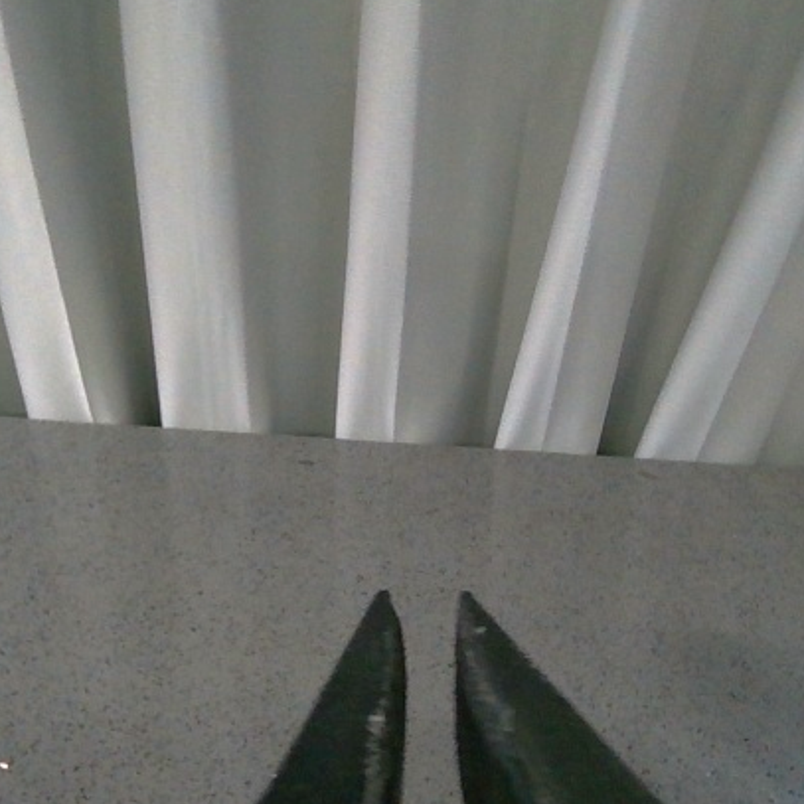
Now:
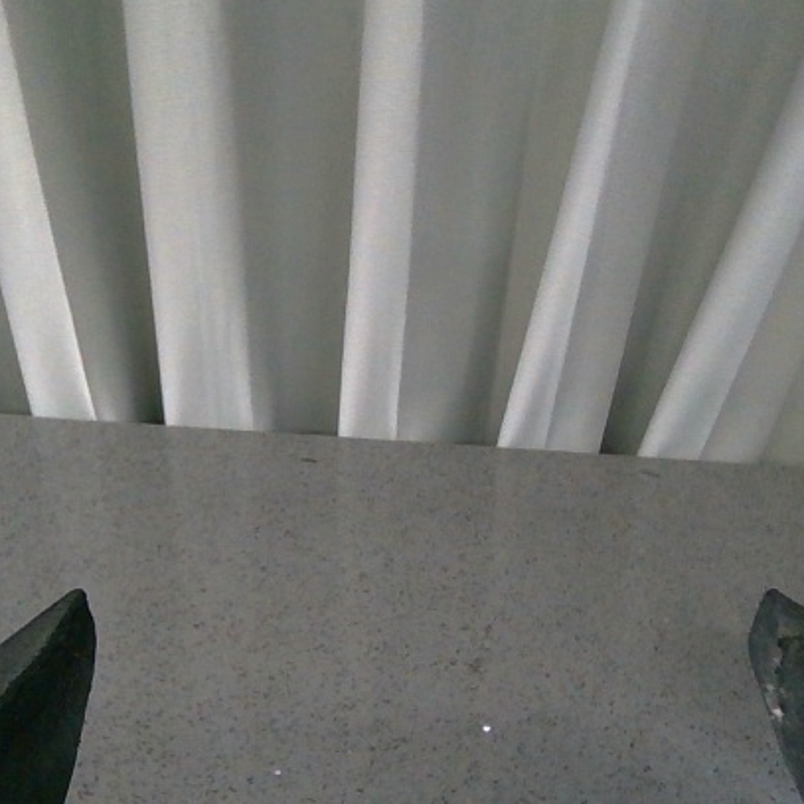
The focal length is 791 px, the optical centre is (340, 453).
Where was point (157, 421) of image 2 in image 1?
[153, 424]
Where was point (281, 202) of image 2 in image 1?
[278, 204]
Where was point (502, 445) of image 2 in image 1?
[500, 447]
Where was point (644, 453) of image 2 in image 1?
[642, 454]
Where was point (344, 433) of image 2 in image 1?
[341, 435]
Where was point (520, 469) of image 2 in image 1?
[517, 471]
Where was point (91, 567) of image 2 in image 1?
[88, 570]
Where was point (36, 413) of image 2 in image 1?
[32, 416]
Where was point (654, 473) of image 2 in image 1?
[652, 474]
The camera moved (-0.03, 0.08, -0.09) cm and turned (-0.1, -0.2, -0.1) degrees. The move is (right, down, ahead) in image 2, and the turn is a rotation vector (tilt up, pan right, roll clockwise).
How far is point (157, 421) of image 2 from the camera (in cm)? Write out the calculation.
In image 1: (153, 424)
Lens distortion: small
With the camera's turn undone = (153, 424) rotated by (0.1, 0.2, 0.1) degrees = (156, 422)
Shift in x = 156 − 157 = -1 px, too small to triangulate
Depth ≈ 72.7 cm
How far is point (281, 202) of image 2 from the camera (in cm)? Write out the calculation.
In image 1: (278, 204)
Lens distortion: small
With the camera's turn undone = (278, 204) rotated by (0.1, 0.2, 0.1) degrees = (281, 202)
Shift in x = 281 − 281 = 0 px, too small to triangulate
Depth ≈ 59.1 cm
